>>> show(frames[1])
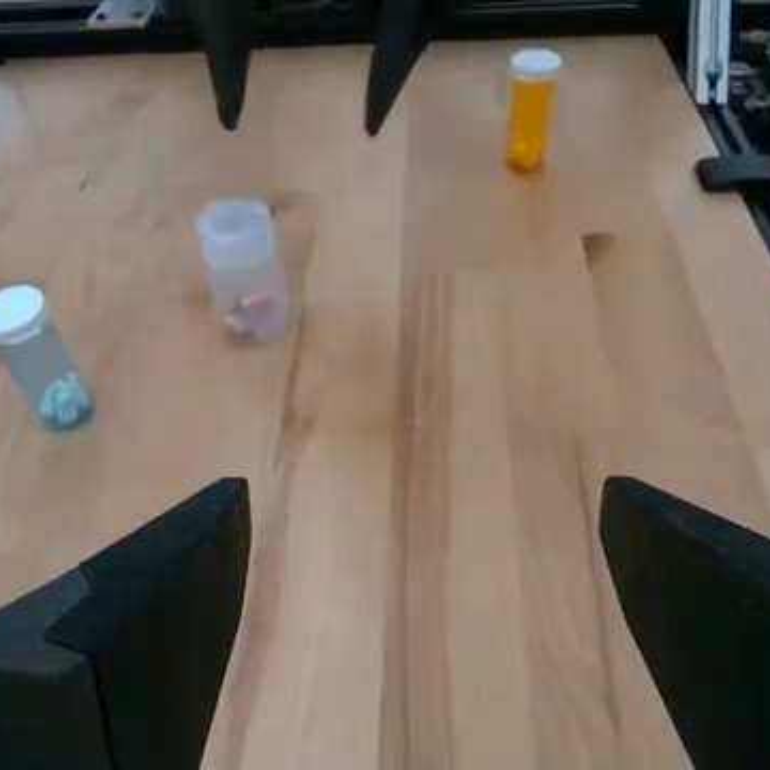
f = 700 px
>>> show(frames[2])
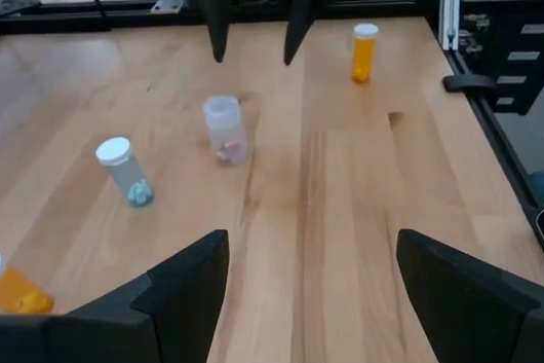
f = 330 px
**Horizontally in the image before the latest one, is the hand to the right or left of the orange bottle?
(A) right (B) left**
B

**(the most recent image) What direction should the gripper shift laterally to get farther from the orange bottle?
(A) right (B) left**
B

